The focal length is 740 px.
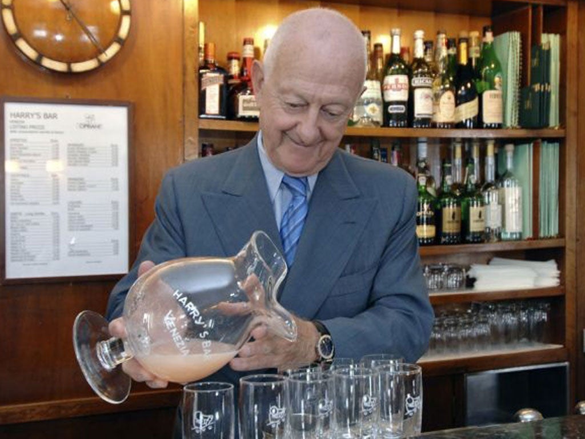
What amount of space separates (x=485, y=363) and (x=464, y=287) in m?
0.33

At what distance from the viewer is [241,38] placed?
2.95 meters

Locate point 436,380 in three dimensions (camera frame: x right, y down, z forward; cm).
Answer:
(59, 66, 304)

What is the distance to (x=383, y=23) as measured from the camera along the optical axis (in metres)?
3.19

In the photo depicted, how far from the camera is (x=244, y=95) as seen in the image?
2701mm

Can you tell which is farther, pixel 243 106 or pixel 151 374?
pixel 243 106

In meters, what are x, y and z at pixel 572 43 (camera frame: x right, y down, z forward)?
(1.20, -0.75, 3.16)

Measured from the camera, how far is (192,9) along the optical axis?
103 inches

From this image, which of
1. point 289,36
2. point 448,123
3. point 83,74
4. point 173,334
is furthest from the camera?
point 448,123

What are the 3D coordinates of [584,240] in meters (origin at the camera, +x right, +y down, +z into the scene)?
(1.28, 0.09, 3.25)

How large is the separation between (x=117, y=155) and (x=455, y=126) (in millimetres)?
1398

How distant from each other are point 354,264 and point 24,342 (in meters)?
1.36

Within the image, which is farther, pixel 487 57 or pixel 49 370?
pixel 487 57

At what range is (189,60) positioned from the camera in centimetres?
263

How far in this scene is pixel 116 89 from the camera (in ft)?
8.50

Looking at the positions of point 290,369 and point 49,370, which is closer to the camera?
point 290,369

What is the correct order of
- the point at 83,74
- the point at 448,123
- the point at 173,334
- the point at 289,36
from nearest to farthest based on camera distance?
the point at 173,334, the point at 289,36, the point at 83,74, the point at 448,123

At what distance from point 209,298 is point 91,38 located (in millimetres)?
1660

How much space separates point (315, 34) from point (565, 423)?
88cm

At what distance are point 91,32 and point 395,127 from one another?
1202 mm

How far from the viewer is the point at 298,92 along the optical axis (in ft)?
4.96

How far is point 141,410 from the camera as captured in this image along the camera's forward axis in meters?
2.65

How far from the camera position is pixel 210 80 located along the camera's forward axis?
2.67 metres
